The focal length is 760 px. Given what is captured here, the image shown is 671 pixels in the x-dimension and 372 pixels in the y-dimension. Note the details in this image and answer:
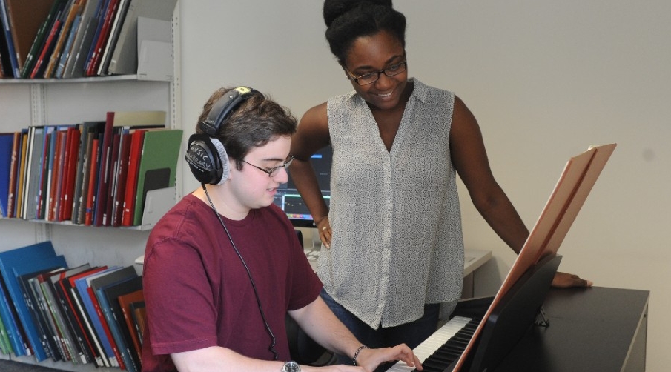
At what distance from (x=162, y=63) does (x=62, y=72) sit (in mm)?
412

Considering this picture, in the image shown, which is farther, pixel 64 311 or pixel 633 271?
pixel 64 311

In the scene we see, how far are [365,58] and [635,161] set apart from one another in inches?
52.5

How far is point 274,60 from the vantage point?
3.12 meters

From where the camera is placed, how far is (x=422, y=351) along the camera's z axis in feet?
5.08

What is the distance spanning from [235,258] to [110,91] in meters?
2.21

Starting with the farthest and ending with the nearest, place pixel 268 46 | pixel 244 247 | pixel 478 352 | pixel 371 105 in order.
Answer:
pixel 268 46 > pixel 371 105 > pixel 244 247 > pixel 478 352

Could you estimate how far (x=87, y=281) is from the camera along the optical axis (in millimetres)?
3044

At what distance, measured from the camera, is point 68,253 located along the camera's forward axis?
11.9 feet

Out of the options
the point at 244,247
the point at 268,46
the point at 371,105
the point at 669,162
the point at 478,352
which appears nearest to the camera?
the point at 478,352

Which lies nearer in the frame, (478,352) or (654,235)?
(478,352)

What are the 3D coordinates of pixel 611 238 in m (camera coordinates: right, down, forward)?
(0.95, 0.18, 2.66)

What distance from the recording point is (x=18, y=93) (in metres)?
3.65

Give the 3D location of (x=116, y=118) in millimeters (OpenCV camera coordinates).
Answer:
(-885, -272, 3042)

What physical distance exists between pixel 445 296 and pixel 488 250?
105 centimetres

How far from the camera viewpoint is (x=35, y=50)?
3.19m

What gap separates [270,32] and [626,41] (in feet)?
4.43

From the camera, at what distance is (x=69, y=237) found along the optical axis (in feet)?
11.8

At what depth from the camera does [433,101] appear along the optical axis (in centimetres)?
180

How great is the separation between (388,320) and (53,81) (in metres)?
2.27

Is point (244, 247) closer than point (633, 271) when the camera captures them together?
Yes

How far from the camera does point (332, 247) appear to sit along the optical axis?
5.99ft

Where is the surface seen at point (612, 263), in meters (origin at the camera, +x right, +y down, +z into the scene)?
(0.96, 0.27, 2.67)
